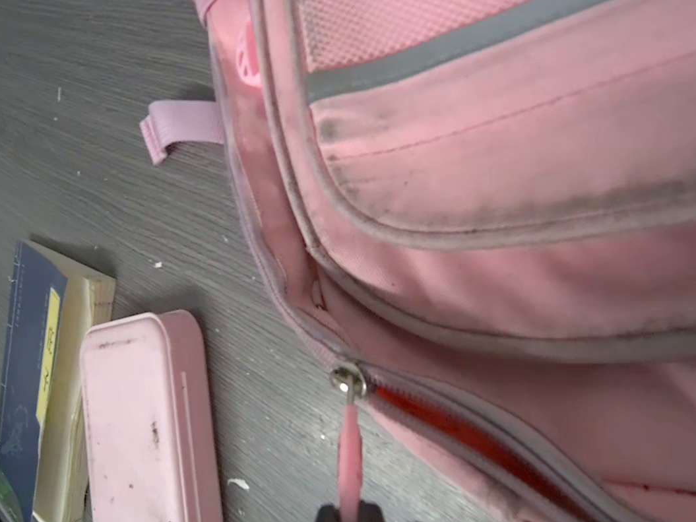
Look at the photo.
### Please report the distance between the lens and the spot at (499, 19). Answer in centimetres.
The depth is 11.5 cm.

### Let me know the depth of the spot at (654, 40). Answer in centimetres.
I'd say 9.9 cm.

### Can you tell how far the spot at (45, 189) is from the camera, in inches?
Depth: 14.2 in.

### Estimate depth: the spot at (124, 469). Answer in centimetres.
It's 24.8 cm away.

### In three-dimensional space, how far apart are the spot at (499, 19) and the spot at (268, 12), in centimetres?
About 7.9 cm, straight-line.

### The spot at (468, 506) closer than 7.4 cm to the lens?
No

